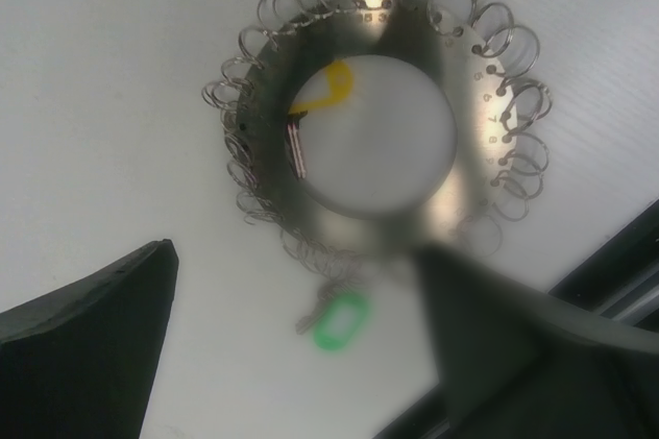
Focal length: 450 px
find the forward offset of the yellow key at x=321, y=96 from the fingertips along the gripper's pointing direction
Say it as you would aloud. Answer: Four inches.
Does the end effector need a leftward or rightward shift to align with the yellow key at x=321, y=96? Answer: Right.
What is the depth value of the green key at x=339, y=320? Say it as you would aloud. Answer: Eleven inches.
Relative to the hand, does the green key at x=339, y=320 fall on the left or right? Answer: Right.
